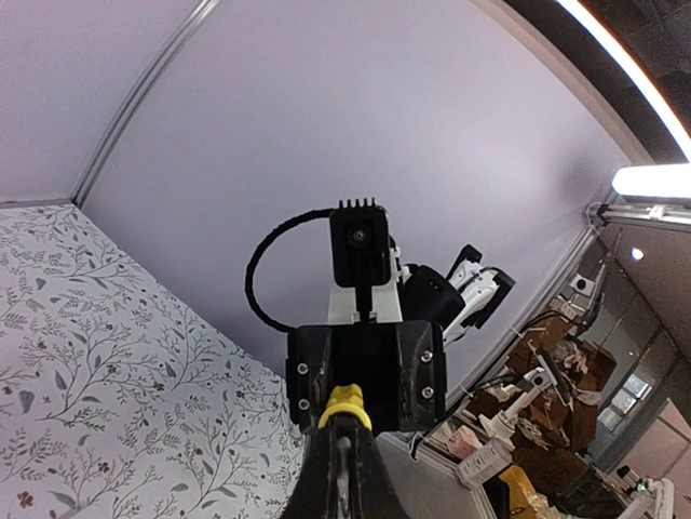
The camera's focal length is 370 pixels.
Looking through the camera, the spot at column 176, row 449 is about 39 cm away.
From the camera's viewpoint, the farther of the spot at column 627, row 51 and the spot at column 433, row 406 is the spot at column 627, row 51.
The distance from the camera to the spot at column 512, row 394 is 123 cm.
